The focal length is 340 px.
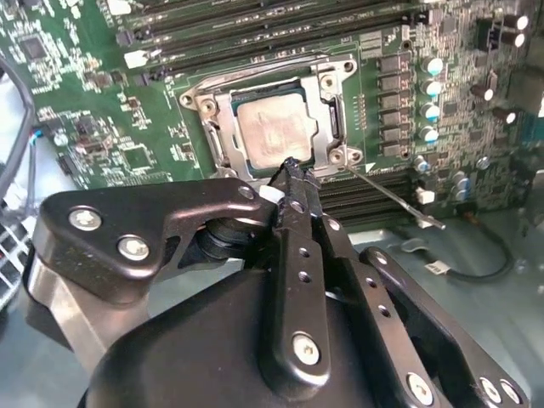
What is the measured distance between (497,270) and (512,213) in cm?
5.8

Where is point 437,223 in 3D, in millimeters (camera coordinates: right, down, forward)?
(109, 14, 220)

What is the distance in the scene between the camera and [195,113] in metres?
0.202

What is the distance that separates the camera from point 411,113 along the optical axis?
20.0 centimetres

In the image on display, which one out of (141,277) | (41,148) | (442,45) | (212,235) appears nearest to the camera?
(141,277)

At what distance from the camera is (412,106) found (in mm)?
198

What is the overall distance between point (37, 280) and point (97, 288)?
0.015 metres

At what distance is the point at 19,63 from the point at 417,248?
267 millimetres

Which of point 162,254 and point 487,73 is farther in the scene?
point 487,73

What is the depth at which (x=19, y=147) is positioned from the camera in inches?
7.08

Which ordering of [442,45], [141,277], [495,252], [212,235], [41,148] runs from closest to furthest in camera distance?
[141,277] → [212,235] → [442,45] → [495,252] → [41,148]

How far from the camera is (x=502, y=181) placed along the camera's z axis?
0.225m

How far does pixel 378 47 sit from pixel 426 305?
14.1cm

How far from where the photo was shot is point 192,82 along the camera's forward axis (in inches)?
7.57

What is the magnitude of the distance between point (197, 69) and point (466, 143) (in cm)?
16.9

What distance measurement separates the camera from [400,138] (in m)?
0.208

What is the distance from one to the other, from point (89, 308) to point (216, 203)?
4.4 cm

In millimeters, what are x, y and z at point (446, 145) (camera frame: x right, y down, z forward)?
(111, -36, 212)

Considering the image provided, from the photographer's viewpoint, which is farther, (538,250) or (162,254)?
(538,250)

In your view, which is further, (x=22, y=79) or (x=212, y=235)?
(x=22, y=79)

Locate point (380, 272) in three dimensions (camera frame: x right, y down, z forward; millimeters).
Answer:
(35, 22, 108)

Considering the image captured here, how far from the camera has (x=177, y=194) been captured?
9.2 cm

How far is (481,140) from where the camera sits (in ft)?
0.686
